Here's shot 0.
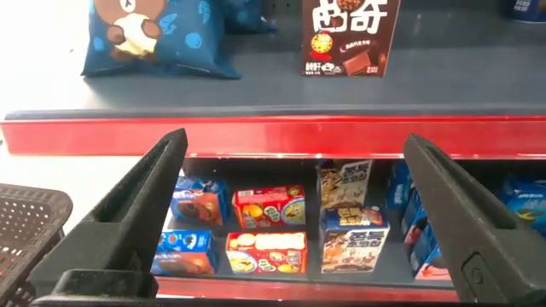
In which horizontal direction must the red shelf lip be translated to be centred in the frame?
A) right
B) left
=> B) left
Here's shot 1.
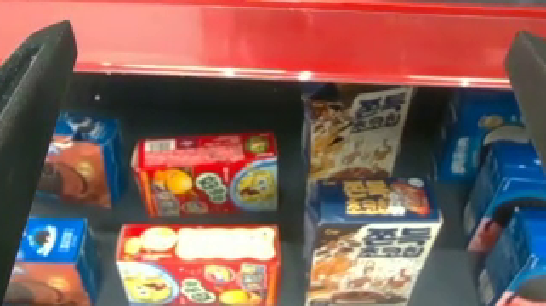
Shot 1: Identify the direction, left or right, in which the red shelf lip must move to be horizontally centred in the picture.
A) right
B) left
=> A) right
